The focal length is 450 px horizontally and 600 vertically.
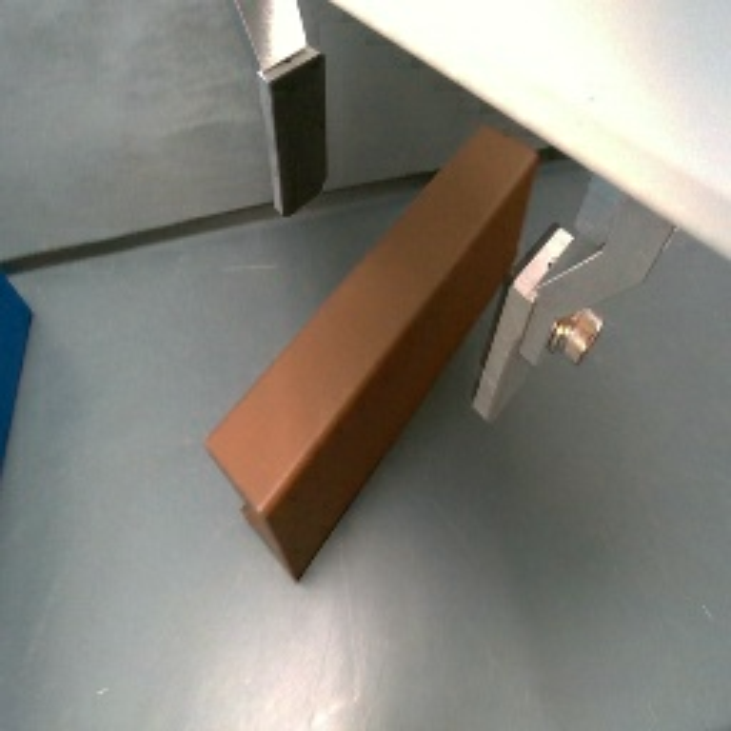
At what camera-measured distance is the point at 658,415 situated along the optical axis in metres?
0.176

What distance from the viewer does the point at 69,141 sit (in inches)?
9.06

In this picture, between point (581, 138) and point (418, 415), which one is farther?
point (418, 415)

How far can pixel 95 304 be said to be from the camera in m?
0.229

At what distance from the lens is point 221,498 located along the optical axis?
17.5 cm

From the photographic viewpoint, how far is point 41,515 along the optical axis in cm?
17.8

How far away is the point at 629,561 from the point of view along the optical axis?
0.501 feet

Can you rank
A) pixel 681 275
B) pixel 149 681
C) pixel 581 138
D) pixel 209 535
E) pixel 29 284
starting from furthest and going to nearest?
pixel 29 284 > pixel 681 275 > pixel 209 535 > pixel 149 681 > pixel 581 138

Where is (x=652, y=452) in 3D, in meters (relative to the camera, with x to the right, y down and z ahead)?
(0.113, 0.024, 0.169)

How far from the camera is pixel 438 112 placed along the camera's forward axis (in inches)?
9.33

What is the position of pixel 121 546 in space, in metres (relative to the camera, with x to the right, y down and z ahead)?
(-0.090, 0.051, 0.170)

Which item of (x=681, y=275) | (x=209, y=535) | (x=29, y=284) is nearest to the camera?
(x=209, y=535)

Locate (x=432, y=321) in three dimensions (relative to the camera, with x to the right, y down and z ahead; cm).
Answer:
(2.7, -1.3, 16.1)

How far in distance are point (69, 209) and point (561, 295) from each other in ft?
0.802

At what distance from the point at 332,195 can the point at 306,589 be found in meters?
0.157

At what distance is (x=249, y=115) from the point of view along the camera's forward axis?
9.16 inches

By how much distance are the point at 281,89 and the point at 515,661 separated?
0.496 ft

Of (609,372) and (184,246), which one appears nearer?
(609,372)

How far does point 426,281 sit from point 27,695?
17.1 centimetres

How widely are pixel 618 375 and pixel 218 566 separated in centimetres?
17.0

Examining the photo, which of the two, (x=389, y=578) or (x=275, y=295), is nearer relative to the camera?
(x=389, y=578)

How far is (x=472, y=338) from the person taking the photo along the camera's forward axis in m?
0.200

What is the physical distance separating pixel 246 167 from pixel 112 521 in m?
0.145
